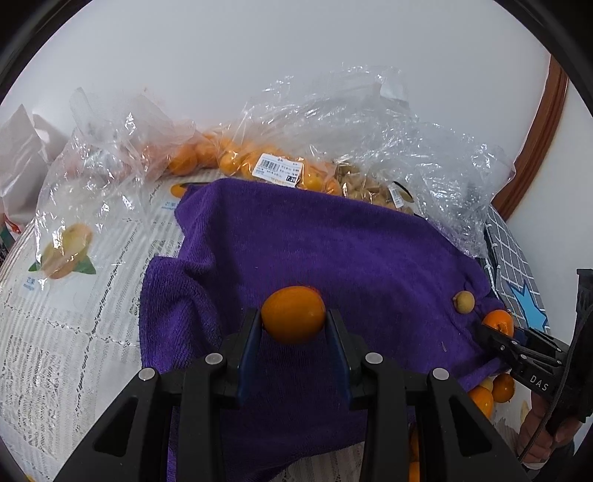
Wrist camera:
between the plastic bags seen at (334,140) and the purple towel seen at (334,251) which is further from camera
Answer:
The plastic bags.
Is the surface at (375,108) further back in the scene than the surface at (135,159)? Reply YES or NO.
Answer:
YES.
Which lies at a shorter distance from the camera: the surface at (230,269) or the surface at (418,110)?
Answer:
The surface at (230,269).
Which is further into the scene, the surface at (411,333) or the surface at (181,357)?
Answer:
The surface at (411,333).
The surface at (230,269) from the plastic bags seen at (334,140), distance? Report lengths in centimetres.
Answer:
Approximately 24.7 cm.
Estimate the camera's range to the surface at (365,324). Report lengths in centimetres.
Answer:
Approximately 16.3 cm.
